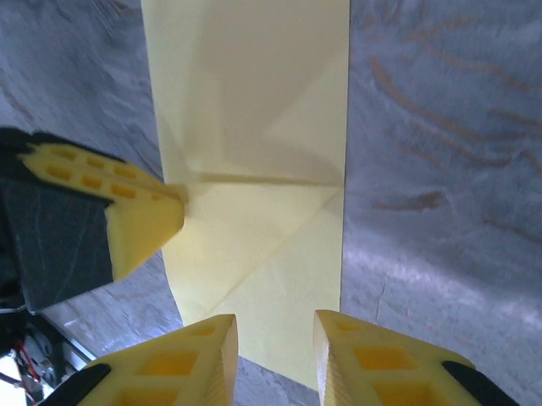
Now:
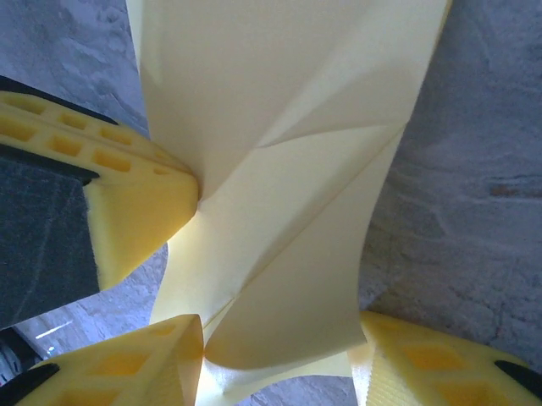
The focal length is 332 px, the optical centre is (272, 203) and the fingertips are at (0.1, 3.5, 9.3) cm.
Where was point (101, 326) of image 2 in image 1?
[125, 309]
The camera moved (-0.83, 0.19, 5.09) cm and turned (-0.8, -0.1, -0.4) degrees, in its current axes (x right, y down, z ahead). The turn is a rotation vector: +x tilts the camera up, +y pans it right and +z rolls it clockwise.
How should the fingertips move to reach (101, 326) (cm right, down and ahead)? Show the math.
Match in image 1: (125, 309)
Lens distortion: small
Corrected for the turn = (125, 309) rotated by (0.8, 0.1, 0.4) degrees = (126, 303)
Parallax in x = 126 - 101 = 25 px
Pixels from centre = 126 - 272 = -146 px
Depth = (focal length · move right - pixels from centre · move ahead) / parallax = (332 · (-0.83) - (-146) · 5.09) / 25 = (-275.56 - (-743.14)) / 25 = 467.58 / 25 = 18.7 cm
Right of the camera ≈ -9.8 cm
Down from the camera ≈ 7.1 cm
Offset = (right, down, depth) - fingertips = (-9.8, 7.1, 18.7) - (0.1, 3.5, 9.3) = (-9.9, 3.6, 9.4) cm
Would the fingertips close on that exact spot? no
